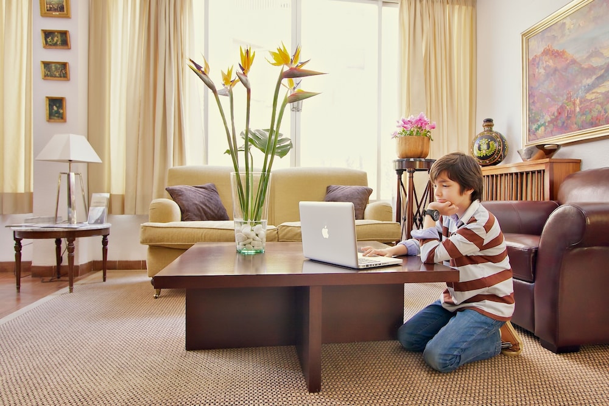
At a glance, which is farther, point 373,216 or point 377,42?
point 377,42

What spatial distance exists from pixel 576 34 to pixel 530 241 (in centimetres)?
193

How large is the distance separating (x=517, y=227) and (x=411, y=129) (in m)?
1.31

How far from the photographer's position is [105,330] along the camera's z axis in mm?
1835

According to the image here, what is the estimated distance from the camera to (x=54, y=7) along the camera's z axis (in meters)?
3.12

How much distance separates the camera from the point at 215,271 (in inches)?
45.4

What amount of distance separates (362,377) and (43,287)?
8.25 ft

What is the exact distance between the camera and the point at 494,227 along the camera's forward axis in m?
1.40

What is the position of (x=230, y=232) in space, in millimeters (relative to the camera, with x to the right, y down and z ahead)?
(-478, 193, 2510)

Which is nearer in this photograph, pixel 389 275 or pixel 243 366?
pixel 389 275

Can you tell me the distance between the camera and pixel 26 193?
3340 mm

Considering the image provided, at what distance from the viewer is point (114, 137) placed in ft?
11.5

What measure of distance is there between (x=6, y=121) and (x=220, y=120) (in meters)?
1.77

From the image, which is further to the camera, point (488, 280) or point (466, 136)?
point (466, 136)

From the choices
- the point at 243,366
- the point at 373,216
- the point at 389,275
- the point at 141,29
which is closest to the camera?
the point at 389,275

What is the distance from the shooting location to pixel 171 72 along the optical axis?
3.49m

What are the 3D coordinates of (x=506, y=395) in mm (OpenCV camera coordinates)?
(629, 602, 1210)

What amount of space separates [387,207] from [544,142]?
1.34 meters

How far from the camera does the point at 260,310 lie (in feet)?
5.12

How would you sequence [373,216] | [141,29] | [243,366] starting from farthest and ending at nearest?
[141,29] → [373,216] → [243,366]

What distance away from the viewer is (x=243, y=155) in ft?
13.4

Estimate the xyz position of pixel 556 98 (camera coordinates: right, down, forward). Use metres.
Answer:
(1.89, -0.79, 2.92)

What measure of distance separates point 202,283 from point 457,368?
0.97m
